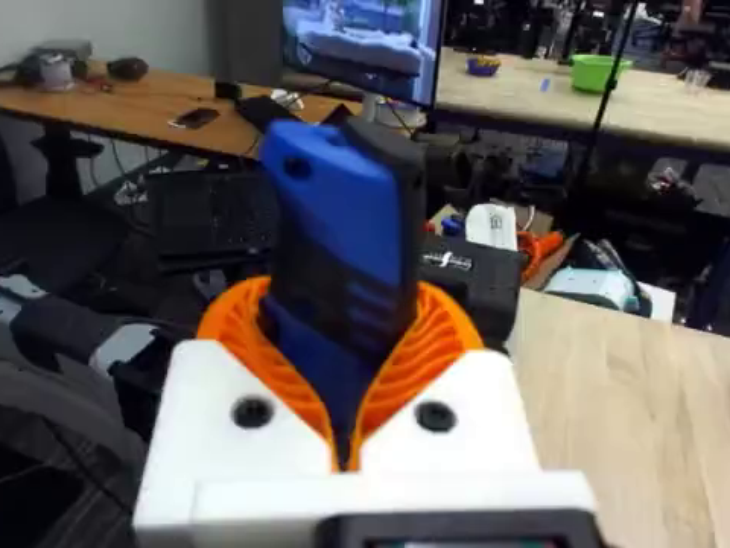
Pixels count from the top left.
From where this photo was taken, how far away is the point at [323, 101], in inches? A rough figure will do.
78

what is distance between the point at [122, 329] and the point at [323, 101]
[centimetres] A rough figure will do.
167

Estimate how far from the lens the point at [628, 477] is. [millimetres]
647

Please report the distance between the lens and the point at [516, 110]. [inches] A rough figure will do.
85

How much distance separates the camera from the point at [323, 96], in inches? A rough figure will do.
79

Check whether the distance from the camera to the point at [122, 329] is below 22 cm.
nope

